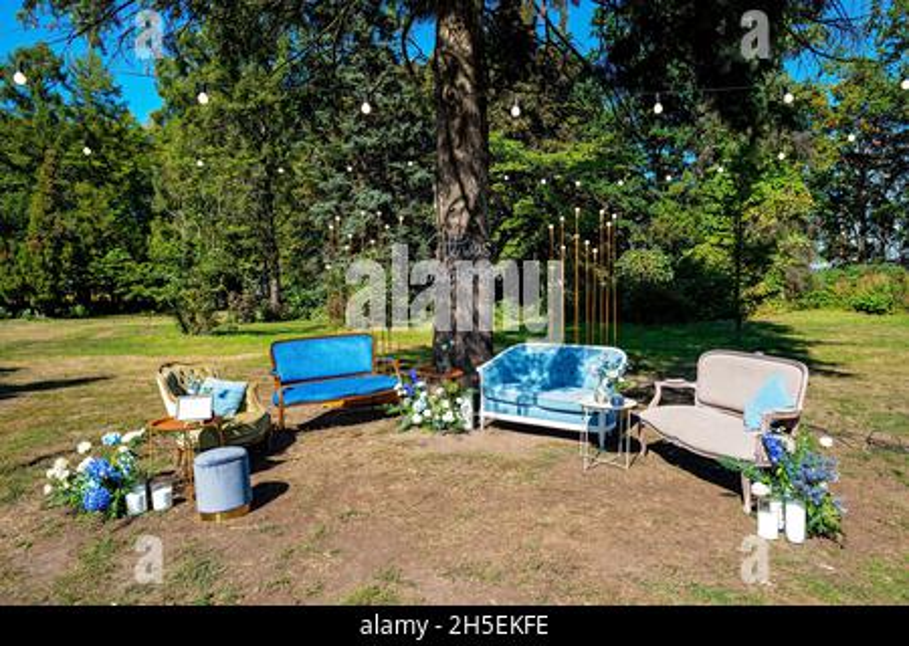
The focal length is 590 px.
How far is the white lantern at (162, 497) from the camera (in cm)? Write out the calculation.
Edges: (162, 482), (162, 511)
True span ≈ 21.5 cm
Span in pixels = 511 − 482 = 29 px
Distance = focal length × true span ÷ span in pixels = 590 × 21.5 ÷ 29 = 437.4 cm
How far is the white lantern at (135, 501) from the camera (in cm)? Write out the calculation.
Edges: (136, 484), (136, 515)
True span ≈ 23.5 cm
Span in pixels = 515 − 484 = 31 px
Distance = focal length × true span ÷ span in pixels = 590 × 23.5 ÷ 31 = 447.3 cm
